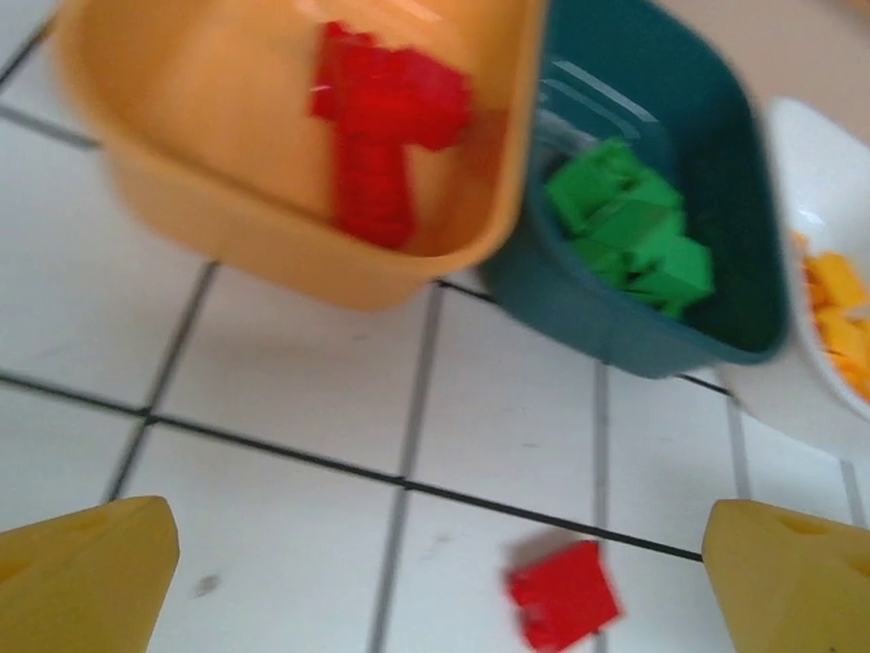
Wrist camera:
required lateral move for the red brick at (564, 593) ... right
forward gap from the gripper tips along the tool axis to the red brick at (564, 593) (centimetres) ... 7.6
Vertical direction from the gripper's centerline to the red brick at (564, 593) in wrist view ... down
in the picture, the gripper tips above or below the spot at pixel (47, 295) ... below
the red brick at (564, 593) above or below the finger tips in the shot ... below
